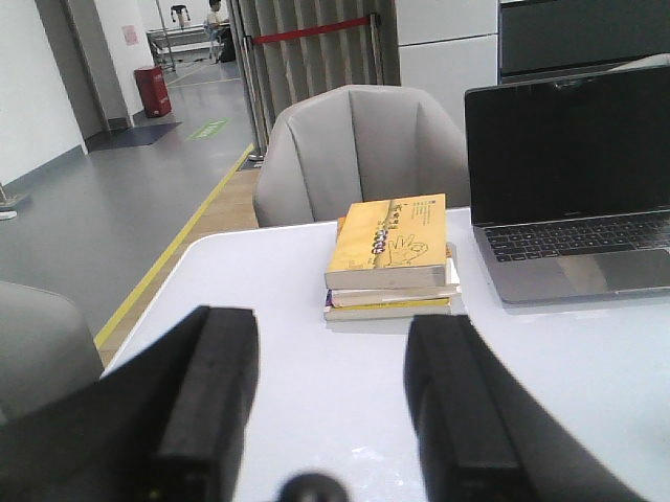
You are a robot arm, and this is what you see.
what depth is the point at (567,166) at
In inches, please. 29.9 inches.
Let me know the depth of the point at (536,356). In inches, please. 21.0 inches.
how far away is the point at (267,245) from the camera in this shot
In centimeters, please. 86.1 centimeters.
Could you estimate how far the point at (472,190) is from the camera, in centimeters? 78.4 centimeters.
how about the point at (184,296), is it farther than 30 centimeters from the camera Yes.
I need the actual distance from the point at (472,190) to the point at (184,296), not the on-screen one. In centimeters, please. 45.6 centimeters.
